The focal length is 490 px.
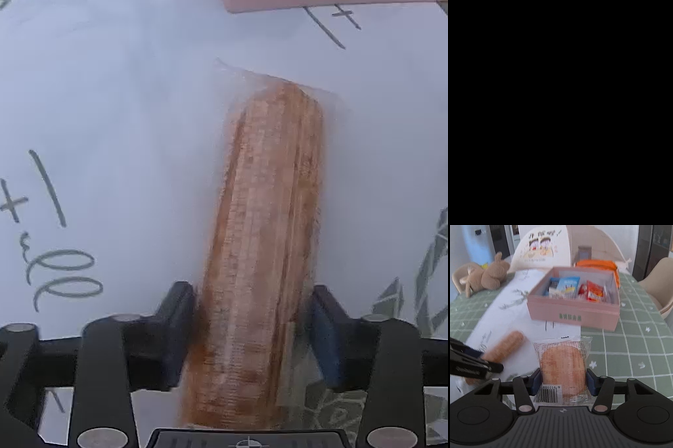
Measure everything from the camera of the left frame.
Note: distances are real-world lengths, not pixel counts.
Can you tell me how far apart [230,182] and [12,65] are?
4.78 inches

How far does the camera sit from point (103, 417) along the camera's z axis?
6.9cm

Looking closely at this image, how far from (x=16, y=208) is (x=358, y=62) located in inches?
6.39

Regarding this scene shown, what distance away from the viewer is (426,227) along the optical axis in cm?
18.7

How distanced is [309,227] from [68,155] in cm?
9.8

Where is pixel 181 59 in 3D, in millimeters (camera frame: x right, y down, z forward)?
(-19, -71, 206)

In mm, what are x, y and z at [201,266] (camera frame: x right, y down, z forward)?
(-8, 15, 176)

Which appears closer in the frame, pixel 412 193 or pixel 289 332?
pixel 289 332

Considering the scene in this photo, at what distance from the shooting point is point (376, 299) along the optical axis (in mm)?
176

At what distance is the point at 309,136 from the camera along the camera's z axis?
163mm

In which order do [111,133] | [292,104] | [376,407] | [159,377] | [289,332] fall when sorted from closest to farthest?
[376,407] < [159,377] < [289,332] < [292,104] < [111,133]

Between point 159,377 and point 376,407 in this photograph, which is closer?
point 376,407

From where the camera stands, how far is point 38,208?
0.179 meters

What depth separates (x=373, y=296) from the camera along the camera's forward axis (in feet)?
0.578

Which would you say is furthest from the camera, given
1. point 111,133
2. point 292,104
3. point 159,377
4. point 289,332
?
point 111,133

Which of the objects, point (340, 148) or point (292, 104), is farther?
point (340, 148)

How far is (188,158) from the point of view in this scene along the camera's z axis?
190 millimetres

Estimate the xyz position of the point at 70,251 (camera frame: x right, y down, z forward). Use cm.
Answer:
(-5.6, 1.1, 17.4)

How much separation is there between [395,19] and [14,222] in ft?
0.667

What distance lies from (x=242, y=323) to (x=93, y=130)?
0.340ft

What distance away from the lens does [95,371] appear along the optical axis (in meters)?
0.082

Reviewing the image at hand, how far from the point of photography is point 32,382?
0.085 metres
